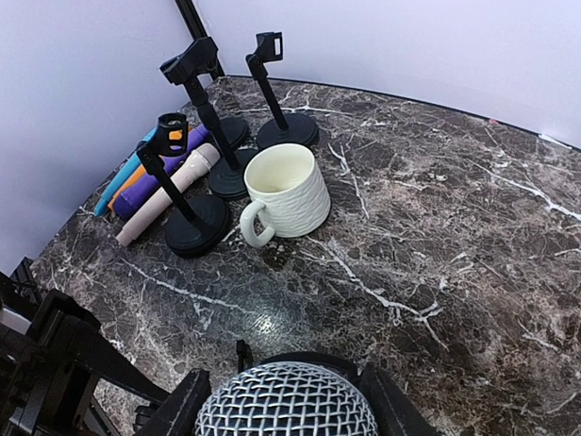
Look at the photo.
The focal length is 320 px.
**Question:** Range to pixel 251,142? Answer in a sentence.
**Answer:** Pixel 251,142 has a depth from the camera of 586 mm.

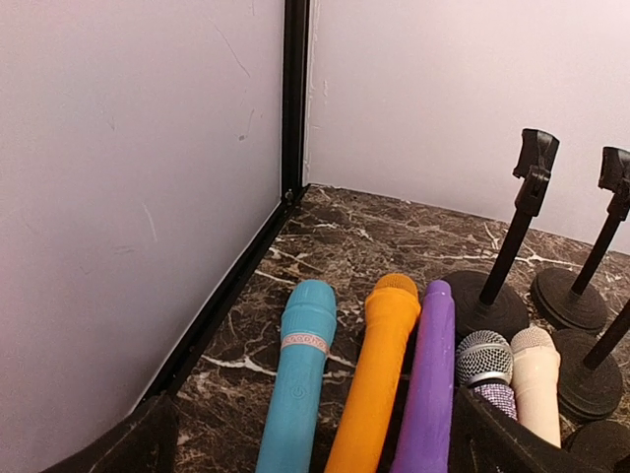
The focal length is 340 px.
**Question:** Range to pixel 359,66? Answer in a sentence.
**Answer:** Pixel 359,66 has a depth from the camera of 454 mm.

